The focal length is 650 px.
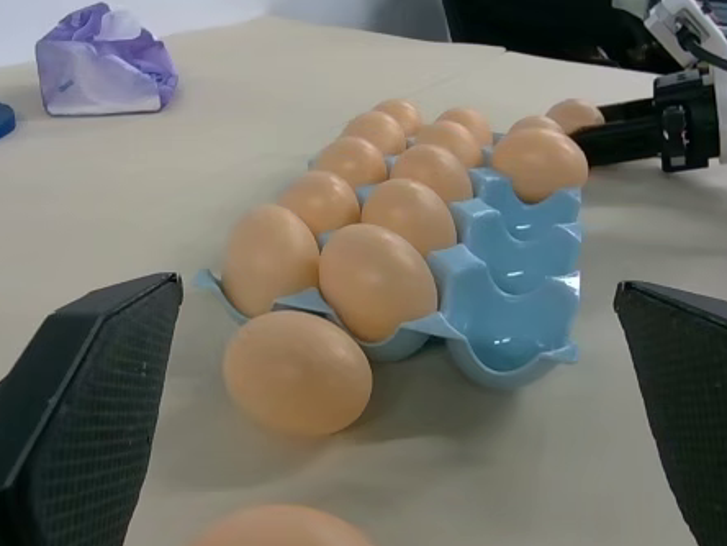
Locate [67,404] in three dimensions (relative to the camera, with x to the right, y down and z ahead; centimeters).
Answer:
(-3.0, 1.3, 6.4)

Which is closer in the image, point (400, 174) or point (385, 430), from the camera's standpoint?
point (385, 430)

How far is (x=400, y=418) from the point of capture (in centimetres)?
22.0

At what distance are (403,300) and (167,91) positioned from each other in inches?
15.54

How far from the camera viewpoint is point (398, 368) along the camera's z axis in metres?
0.246

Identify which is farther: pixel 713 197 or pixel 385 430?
pixel 713 197

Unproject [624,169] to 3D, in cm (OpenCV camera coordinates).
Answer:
(17.8, -7.1, 44.0)

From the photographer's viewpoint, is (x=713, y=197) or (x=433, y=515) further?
(x=713, y=197)

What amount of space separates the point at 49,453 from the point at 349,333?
0.570ft

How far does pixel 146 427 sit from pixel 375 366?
0.539 ft

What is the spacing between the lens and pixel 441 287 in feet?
0.803

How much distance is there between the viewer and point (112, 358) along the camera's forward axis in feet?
0.244

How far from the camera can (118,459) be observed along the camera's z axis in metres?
0.076

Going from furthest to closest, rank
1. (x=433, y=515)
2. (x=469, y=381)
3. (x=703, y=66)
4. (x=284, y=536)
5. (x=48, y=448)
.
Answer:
(x=703, y=66), (x=469, y=381), (x=433, y=515), (x=284, y=536), (x=48, y=448)

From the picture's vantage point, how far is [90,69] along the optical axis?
1.681 ft

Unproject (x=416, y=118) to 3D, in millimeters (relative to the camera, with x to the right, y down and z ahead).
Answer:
(33, -96, 401)

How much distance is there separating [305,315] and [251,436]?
0.139 ft

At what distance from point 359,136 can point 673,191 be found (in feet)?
0.675

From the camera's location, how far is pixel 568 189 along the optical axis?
0.326 metres

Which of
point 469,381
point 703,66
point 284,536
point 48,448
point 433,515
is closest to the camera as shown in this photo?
point 48,448

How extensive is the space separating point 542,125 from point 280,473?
0.262 meters

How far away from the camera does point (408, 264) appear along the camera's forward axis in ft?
0.749

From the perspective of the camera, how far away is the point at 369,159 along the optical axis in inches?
12.50
